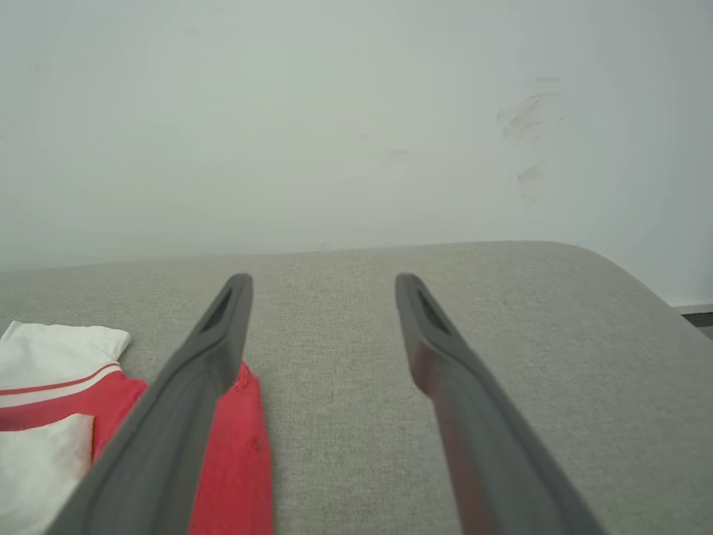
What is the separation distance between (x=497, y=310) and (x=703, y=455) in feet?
0.533

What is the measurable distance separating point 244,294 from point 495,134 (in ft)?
1.935

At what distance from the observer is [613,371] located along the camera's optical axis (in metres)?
0.282

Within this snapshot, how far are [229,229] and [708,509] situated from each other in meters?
0.637

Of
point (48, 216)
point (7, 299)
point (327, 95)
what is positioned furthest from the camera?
point (48, 216)

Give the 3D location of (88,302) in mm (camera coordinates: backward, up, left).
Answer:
(-360, -38, 290)

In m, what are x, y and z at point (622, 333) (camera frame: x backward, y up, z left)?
(-0.319, -0.055, -0.222)

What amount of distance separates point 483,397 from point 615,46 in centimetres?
67.4

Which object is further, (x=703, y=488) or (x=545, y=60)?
(x=545, y=60)

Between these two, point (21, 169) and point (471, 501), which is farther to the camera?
point (21, 169)

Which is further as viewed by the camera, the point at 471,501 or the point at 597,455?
the point at 597,455

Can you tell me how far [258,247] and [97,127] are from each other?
1.059 ft

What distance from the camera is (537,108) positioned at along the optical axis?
0.570 meters

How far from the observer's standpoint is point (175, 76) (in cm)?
50.4

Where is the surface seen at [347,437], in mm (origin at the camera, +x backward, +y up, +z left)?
(-231, -108, 6)

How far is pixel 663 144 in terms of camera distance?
616 millimetres

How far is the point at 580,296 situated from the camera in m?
0.364

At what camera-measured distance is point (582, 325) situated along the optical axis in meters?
0.327

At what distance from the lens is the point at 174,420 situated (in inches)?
2.48

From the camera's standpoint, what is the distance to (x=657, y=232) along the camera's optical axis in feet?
2.305

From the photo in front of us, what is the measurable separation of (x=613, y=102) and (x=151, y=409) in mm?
725

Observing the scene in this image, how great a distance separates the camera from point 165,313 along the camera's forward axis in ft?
1.110

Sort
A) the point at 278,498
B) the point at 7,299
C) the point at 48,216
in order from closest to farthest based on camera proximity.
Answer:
the point at 278,498 < the point at 7,299 < the point at 48,216
